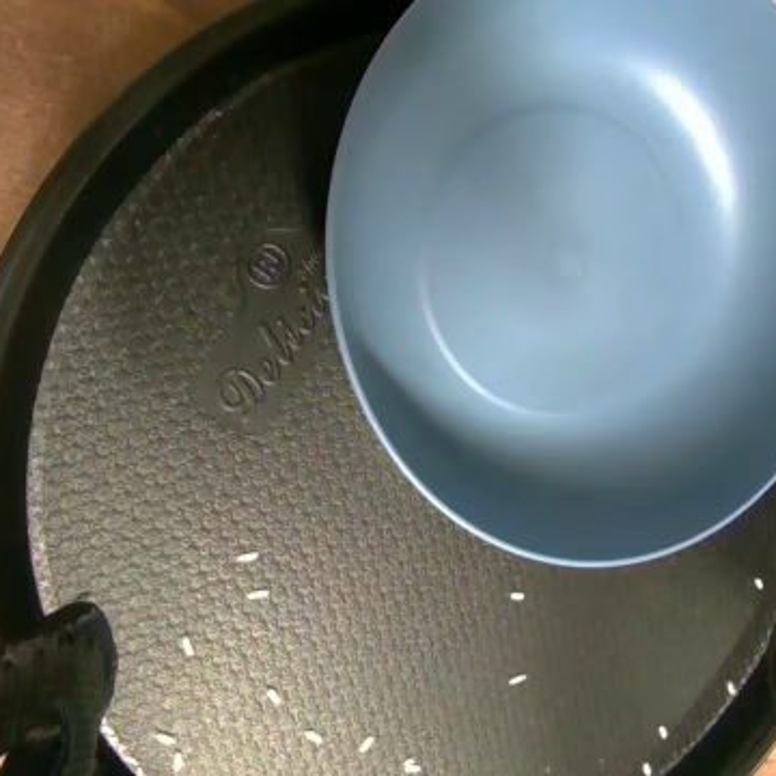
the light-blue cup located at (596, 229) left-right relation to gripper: right
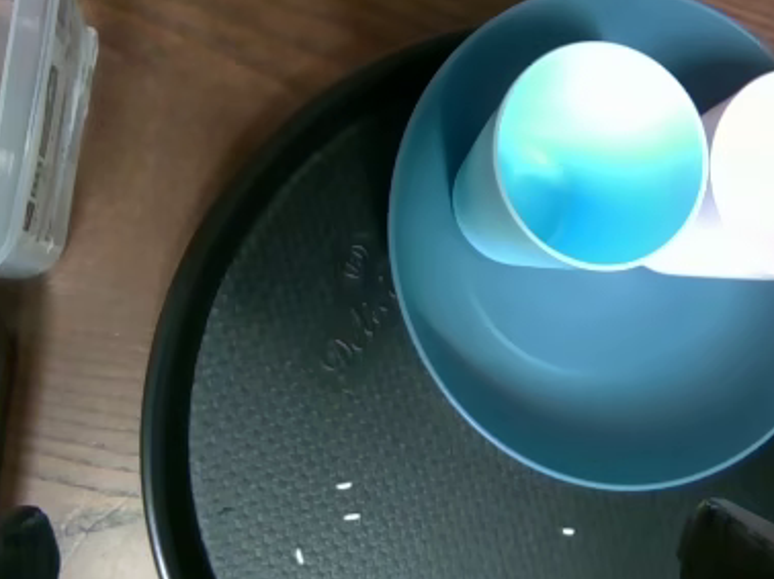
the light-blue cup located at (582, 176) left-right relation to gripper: right
